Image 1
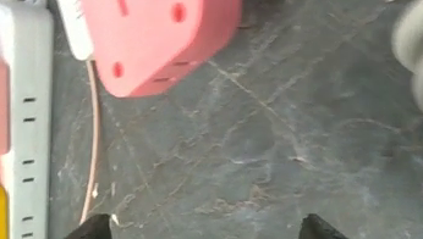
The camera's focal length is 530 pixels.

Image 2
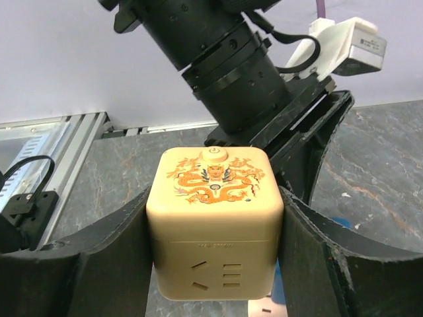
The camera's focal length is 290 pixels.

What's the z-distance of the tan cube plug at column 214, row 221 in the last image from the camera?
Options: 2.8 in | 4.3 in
4.3 in
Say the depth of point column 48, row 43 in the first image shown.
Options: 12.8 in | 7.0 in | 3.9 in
12.8 in
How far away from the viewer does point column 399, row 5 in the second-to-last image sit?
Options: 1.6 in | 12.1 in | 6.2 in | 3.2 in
6.2 in
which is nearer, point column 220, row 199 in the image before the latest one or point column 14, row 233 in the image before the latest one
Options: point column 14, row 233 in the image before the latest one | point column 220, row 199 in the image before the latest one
point column 220, row 199 in the image before the latest one
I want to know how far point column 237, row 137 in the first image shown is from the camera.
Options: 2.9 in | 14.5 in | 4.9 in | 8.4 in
8.4 in
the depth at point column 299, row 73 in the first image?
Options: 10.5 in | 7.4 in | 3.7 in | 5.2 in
7.4 in
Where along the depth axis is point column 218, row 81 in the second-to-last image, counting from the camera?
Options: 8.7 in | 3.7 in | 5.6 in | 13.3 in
8.7 in
